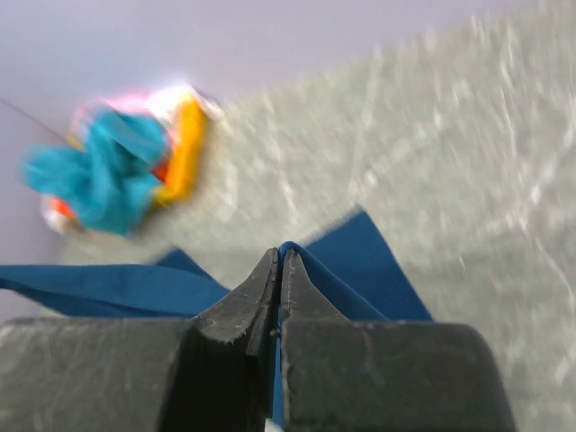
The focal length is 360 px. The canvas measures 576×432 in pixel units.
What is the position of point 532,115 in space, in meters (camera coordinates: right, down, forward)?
(0.338, -0.141, 0.499)

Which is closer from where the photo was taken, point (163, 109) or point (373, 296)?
point (373, 296)

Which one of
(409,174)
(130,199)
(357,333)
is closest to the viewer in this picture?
(357,333)

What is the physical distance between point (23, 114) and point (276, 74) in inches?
25.14

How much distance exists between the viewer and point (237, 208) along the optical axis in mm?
660

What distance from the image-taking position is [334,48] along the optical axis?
66.5 cm

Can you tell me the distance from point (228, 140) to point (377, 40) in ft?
1.148

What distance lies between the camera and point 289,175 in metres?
0.638

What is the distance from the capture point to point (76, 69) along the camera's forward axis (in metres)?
0.727

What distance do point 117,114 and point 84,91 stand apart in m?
0.145

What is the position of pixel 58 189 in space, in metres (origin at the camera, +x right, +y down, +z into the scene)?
(-0.424, -0.044, 0.626)

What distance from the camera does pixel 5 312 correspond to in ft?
2.435

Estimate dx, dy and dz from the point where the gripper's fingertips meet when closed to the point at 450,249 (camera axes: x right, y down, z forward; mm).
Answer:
(214, 29, 325)

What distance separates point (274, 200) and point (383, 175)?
0.635 feet

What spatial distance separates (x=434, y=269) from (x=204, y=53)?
571 millimetres

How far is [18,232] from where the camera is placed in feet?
2.602

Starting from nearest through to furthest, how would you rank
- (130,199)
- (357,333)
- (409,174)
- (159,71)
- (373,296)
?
(357,333), (373,296), (409,174), (130,199), (159,71)

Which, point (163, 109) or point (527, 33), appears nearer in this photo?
point (527, 33)

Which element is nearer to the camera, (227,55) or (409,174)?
(409,174)

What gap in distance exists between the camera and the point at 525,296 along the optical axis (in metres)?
0.418

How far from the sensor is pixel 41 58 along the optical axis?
2.306 ft

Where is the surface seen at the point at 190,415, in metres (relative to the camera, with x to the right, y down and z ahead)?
(-0.011, 0.021, 0.037)

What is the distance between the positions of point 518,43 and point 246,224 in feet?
1.752

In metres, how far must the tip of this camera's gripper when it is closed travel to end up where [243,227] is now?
0.494

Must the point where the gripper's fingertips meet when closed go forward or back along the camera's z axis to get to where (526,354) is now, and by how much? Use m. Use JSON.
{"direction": "forward", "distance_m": 0.246}

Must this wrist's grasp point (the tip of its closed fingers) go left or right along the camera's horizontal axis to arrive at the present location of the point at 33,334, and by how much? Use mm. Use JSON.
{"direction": "left", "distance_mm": 19}

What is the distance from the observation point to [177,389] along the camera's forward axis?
0.033m
